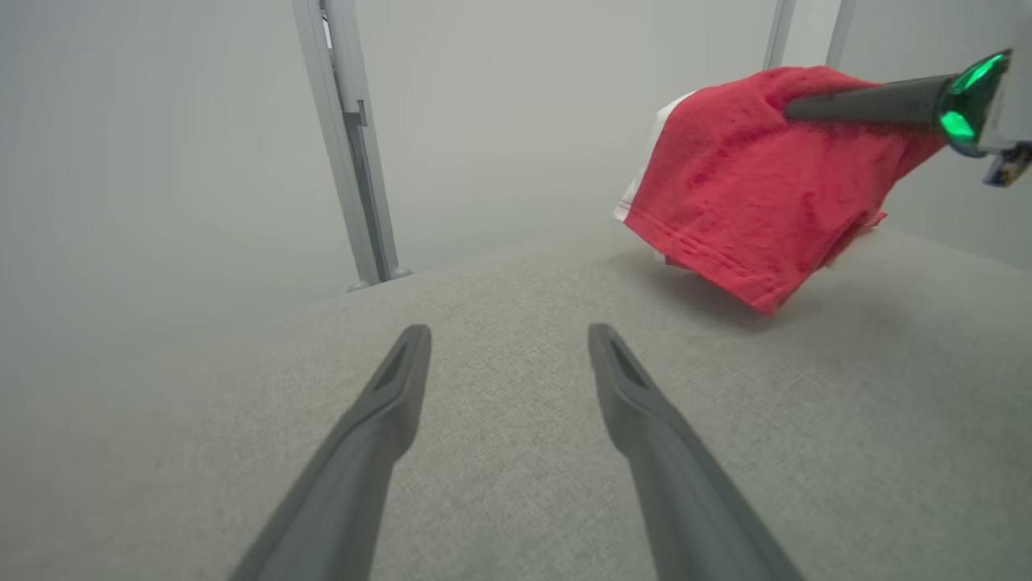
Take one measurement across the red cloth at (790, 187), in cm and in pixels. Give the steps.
Real span ≈ 13.7 cm
Endpoints: (691, 95), (850, 242)
Span in pixels = √((850 − 691)² + (242 − 95)²) = 217 px
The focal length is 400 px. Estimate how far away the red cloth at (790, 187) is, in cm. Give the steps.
Distance = focal length × real span / span in pixels = 400 × 13.7 / 217 = 25.3 cm
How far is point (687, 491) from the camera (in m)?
0.062
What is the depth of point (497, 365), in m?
0.229
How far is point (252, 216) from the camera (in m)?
0.518
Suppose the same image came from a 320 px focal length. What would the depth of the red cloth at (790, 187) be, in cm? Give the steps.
Distance = focal length × real span / span in pixels = 320 × 13.7 / 217 = 20.2 cm
